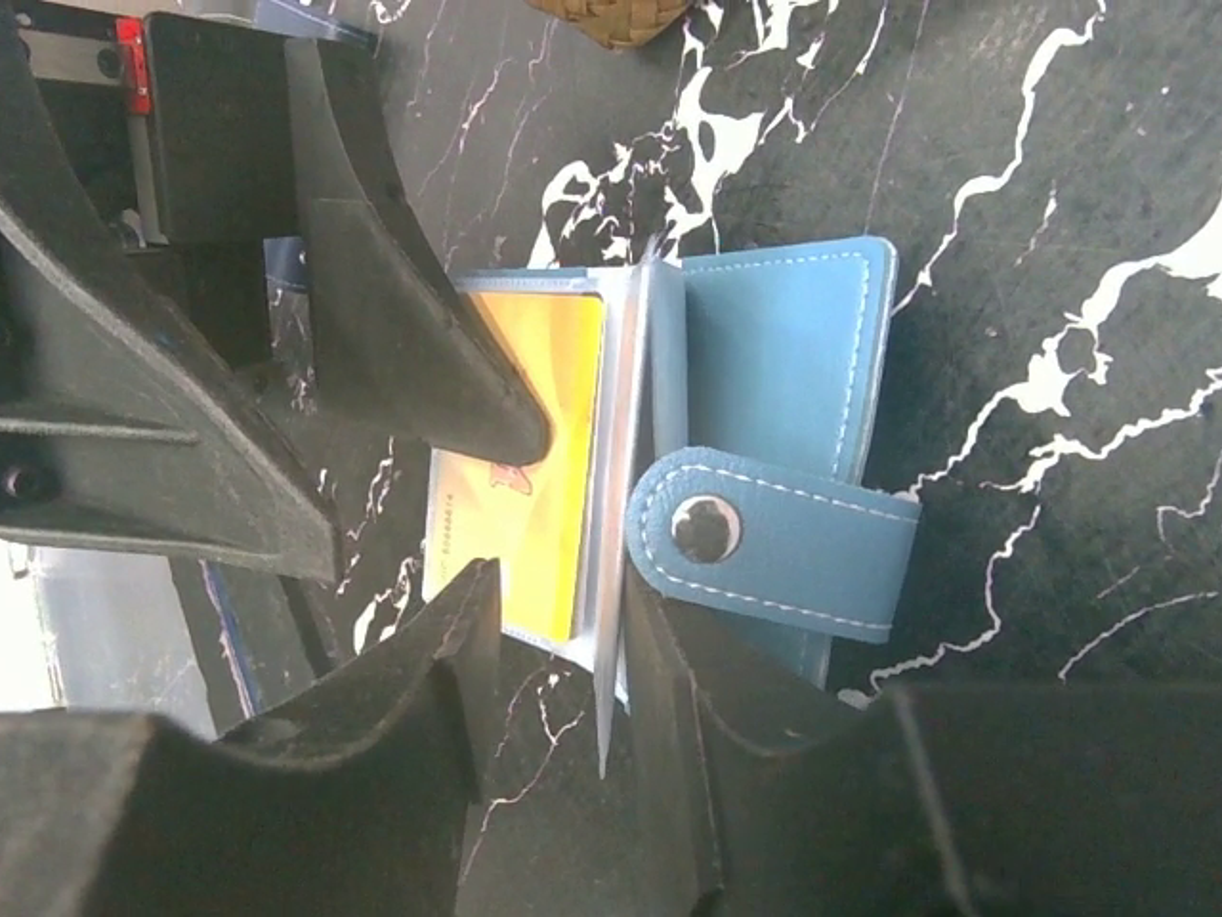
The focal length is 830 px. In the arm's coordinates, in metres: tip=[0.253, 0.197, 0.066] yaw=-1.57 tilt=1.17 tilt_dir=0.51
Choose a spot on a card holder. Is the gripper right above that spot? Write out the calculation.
Card holder: at (770, 543)
Going straight down, the gripper lands at: (723, 554)
Offset right in the picture ≈ 0.044 m
Offset up in the picture ≈ 0.005 m
Picture right, in the arm's axes = (cos(yaw), sin(yaw)) = (cos(-1.57), sin(-1.57)) = (0.001, -1.000)
Picture up, in the arm's axes = (-sin(yaw), cos(yaw)) = (1.000, 0.001)
Move = offset right · picture right + offset up · picture up = 0.044 · (0.001, -1.000) + 0.005 · (1.000, 0.001) = (0.005, -0.044) m
Target = tip + move = (0.253, 0.197) + (0.005, -0.044) = (0.258, 0.153) m
Distance to move = √(0.005² + (-0.044)²) = 0.044 m
Lined up (within 0.02 m)? 0.044 ≥ 0.02, so no
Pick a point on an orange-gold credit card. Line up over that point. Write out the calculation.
Orange-gold credit card: at (506, 511)
Going straight down, the gripper lands at: (723, 554)
Offset right in the picture ≈ -0.052 m
Offset up in the picture ≈ 0.011 m
Picture right, in the arm's axes = (cos(yaw), sin(yaw)) = (cos(-1.57), sin(-1.57)) = (0.001, -1.000)
Picture up, in the arm's axes = (-sin(yaw), cos(yaw)) = (1.000, 0.001)
Move = offset right · picture right + offset up · picture up = -0.052 · (0.001, -1.000) + 0.011 · (1.000, 0.001) = (0.011, 0.052) m
Target = tip + move = (0.253, 0.197) + (0.011, 0.052) = (0.264, 0.249) m
Distance to move = √(0.011² + 0.052²) = 0.053 m
Lined up before the move (within 0.02 m)? 0.053 ≥ 0.02, so no
